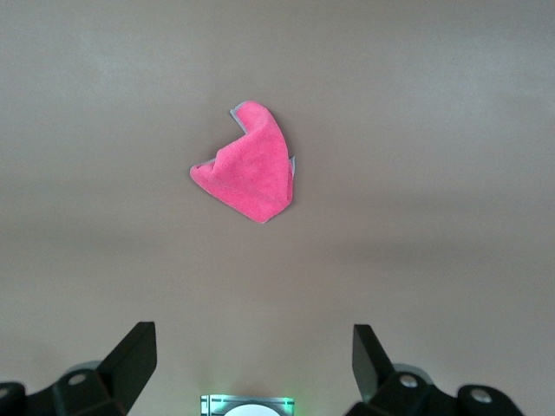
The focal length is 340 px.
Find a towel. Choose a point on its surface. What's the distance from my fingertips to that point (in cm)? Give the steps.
Where the fingertips would meet: pixel (257, 331), depth ~ 16.4 cm
Towel: pixel (247, 165), depth ~ 52.8 cm
Forward = object depth - fingertip depth = 52.8 - 16.4 = 36.4 cm
Right of the fingertips ~ -4.0 cm
Down from the fingertips ~ -12.9 cm
Straight-line distance = sqrt(forward**2 + right**2 + down**2) = sqrt(36.4**2 + (-4.0)**2 + (-12.9)**2) = 38.8 cm
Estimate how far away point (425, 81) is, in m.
0.54
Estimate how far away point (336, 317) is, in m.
0.65
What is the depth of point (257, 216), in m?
0.58
